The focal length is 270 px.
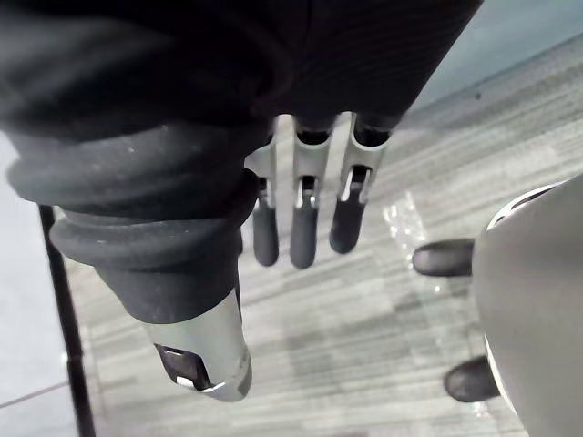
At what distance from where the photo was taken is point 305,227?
158mm

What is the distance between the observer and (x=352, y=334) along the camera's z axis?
0.588 m

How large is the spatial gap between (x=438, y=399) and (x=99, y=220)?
65.5 centimetres

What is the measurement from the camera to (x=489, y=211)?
1.560 ft

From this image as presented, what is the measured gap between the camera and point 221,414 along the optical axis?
0.731m

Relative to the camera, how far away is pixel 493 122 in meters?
0.474

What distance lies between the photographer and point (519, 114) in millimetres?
460

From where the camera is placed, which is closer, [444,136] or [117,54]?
[117,54]

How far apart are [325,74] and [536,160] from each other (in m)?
0.569

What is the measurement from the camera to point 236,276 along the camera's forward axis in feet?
0.284

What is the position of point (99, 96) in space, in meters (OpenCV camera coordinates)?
(-0.028, -0.020, 0.042)

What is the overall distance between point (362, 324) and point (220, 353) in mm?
547

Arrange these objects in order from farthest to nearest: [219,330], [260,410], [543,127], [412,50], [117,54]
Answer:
[260,410] > [543,127] > [219,330] > [412,50] > [117,54]

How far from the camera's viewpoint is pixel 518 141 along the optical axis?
0.461m

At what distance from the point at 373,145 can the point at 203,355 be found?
101 millimetres

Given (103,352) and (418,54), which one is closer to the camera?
(418,54)

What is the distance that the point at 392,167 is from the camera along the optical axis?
1.768 feet

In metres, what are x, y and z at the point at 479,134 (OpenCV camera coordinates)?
(0.339, -0.167, 0.482)

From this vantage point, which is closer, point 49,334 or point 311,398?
point 311,398

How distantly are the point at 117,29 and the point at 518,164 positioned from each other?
1.966 feet

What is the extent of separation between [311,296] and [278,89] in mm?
600

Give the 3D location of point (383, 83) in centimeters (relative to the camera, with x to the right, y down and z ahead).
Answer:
(2.5, -3.8, 7.1)

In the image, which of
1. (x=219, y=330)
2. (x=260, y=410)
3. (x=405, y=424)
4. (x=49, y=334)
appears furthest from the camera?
(x=49, y=334)
